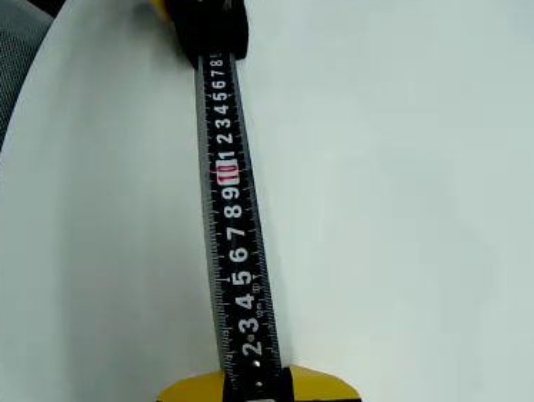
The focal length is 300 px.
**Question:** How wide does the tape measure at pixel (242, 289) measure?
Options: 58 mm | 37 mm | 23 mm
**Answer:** 23 mm

